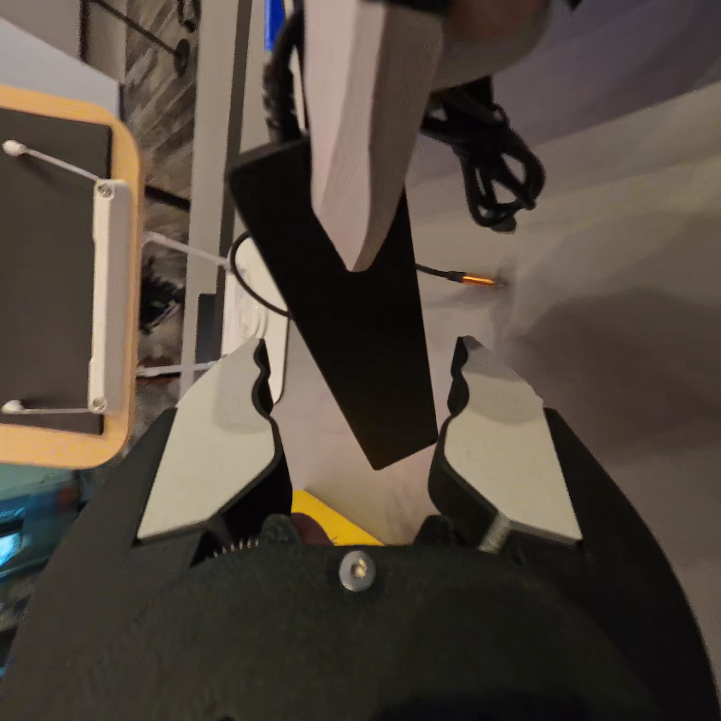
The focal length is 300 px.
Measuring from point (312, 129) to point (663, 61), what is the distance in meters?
0.226

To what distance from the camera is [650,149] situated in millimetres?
166

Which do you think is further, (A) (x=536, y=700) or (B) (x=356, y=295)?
(B) (x=356, y=295)

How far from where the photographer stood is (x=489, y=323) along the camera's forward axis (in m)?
0.222

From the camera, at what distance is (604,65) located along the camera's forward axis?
0.179m

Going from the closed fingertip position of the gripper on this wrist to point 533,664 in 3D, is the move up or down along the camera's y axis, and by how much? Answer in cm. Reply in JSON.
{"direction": "down", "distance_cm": 5.0}

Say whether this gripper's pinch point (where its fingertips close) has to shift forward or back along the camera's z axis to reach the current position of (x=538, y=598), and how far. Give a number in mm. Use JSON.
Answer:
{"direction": "back", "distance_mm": 97}

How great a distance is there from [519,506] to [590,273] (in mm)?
182

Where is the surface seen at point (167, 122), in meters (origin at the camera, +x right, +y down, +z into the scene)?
(-1.682, -2.071, 2.633)

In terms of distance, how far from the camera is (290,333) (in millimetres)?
381

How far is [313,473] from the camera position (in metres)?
0.354

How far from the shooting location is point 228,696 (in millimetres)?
38

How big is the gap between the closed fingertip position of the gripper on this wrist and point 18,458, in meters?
0.387

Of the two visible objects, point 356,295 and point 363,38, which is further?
point 356,295

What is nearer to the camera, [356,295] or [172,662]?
[172,662]

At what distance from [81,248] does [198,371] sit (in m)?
0.323

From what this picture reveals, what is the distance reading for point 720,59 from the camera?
0.150 metres

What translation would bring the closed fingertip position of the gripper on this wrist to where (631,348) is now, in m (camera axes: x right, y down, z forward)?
(0.153, 0.003, 0.029)

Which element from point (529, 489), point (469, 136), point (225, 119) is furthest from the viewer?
point (225, 119)

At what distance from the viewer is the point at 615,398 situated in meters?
0.176

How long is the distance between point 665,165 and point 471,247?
10.6 cm

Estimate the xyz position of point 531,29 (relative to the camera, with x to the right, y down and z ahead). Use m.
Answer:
(0.034, -0.066, 0.060)

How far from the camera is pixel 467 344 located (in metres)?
0.116

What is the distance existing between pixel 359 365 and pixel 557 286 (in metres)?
0.157

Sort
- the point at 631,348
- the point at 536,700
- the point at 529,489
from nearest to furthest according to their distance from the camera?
1. the point at 536,700
2. the point at 529,489
3. the point at 631,348

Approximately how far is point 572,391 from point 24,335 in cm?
45.6

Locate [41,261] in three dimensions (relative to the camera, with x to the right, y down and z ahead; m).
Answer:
(-0.288, -0.090, 0.273)
